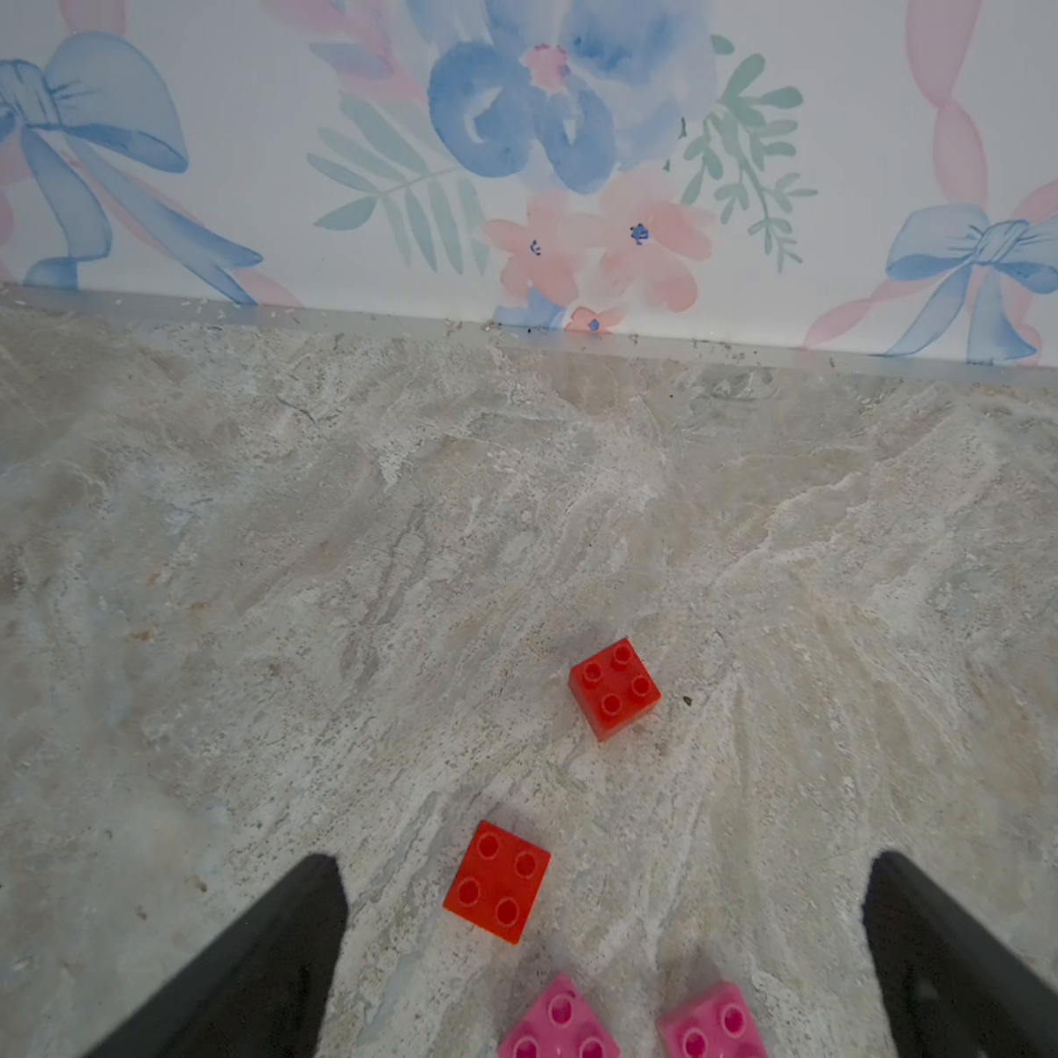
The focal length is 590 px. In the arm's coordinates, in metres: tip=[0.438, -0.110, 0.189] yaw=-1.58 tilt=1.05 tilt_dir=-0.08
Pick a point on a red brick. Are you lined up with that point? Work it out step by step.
Red brick: at (495, 880)
Spot straight below the gripper: (556, 922)
Offset right in the image ≈ -0.024 m
Offset up in the image ≈ 0.012 m
Image right, in the arm's axes = (cos(yaw), sin(yaw)) = (cos(-1.58), sin(-1.58)) = (-0.009, -1.000)
Image up, in the arm's axes = (-sin(yaw), cos(yaw)) = (1.000, -0.009)
Move = offset right × image right + offset up × image up = -0.024 × (-0.009, -1.000) + 0.012 × (1.000, -0.009) = (0.012, 0.024) m
Target = tip + move = (0.438, -0.110) + (0.012, 0.024) = (0.450, -0.086) m
Distance to move = √(0.012² + 0.024²) = 0.027 m
Lined up (within 0.02 m)? 0.027 ≥ 0.02, so no
